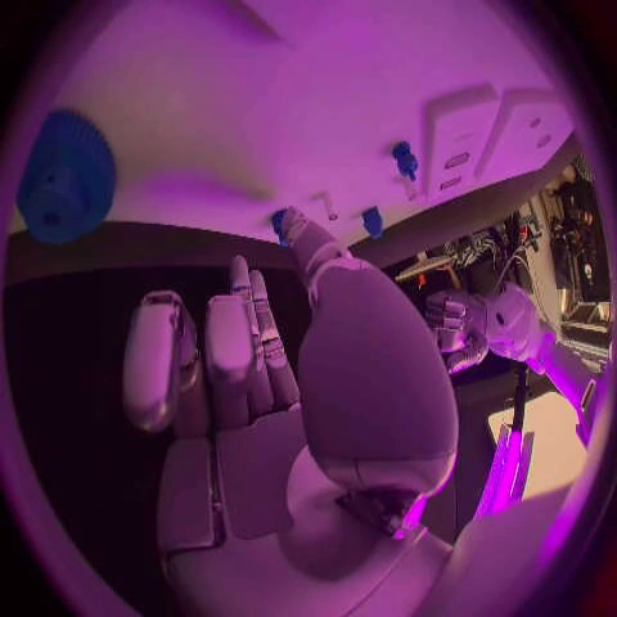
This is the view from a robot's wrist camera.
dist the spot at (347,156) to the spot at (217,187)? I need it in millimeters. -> Looks like 83 millimeters.
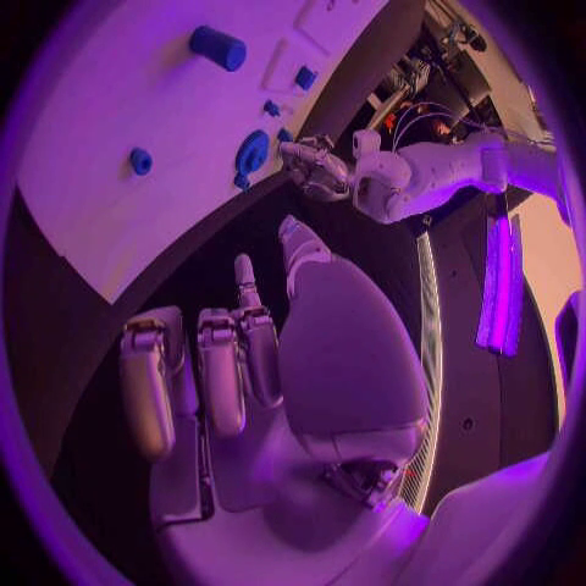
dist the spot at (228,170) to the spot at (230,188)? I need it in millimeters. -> Looks like 39 millimeters.
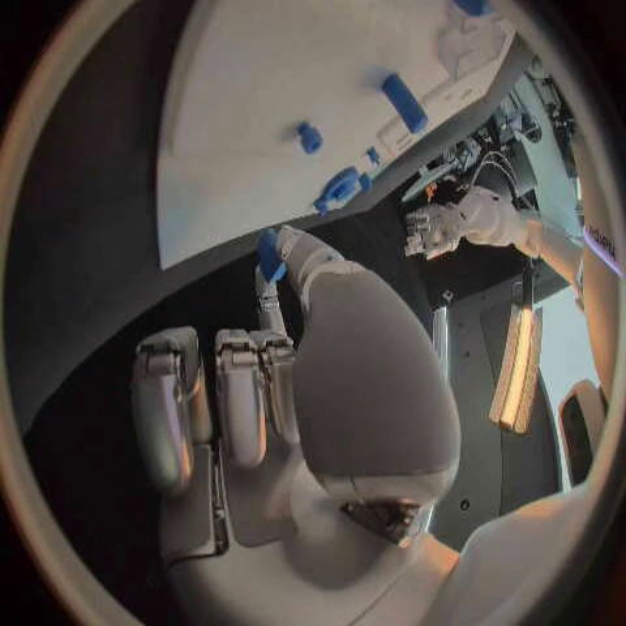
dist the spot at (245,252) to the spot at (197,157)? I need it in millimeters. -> Looks like 220 millimeters.
